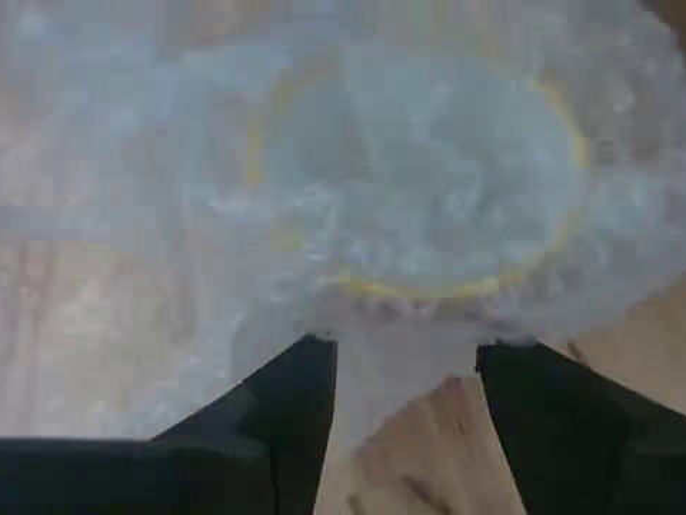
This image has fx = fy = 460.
I'm checking: the surface at <35, 188> further than 200 mm from the camera? True or false? -> true
depth from camera for the surface at <585, 479>
Use millimeters. -> 63
What's the camera depth reading for the surface at <239, 149>? Use millimeters. -> 275
